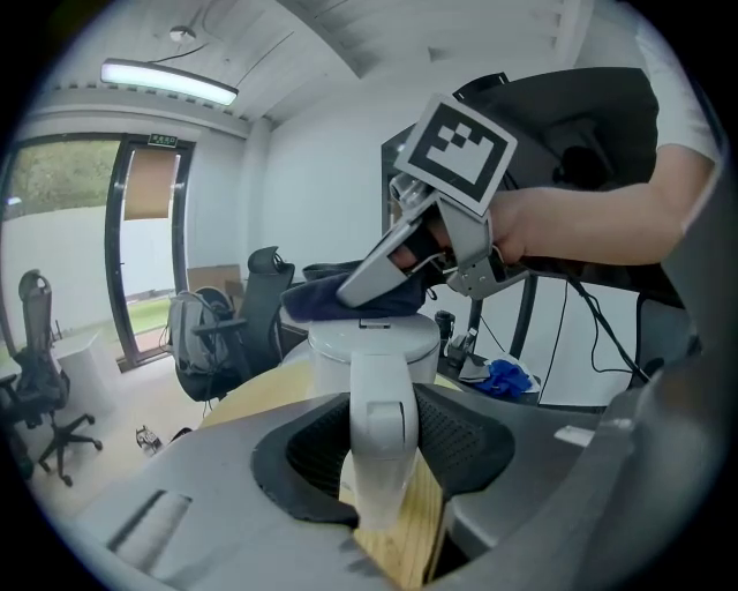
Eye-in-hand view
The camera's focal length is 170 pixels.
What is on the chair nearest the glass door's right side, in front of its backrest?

A grey backpack.

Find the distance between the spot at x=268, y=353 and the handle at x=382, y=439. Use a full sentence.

From the spot at x=268, y=353 to the handle at x=382, y=439 it is 104.6 centimeters.

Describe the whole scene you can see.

I see a white-walled room through a fisheye lens, with a person's arm reaching in from the right and working a metal device that carries a black-and-white square marker. The device is by a dark fabric item above a rounded white object in the middle, with black gripping pads below. Office chairs and a glass door are on the left, and a large black screen is behind the arm.

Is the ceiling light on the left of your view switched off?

No, the ceiling light is lit.

